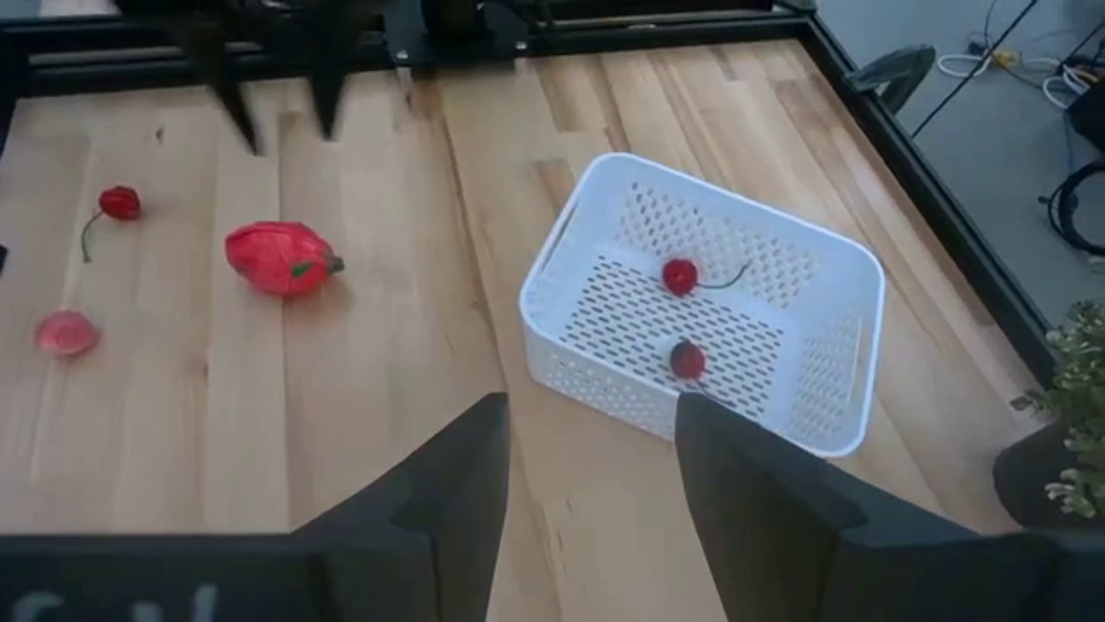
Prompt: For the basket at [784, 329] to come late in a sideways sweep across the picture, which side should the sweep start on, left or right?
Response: left

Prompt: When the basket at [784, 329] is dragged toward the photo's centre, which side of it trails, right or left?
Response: right

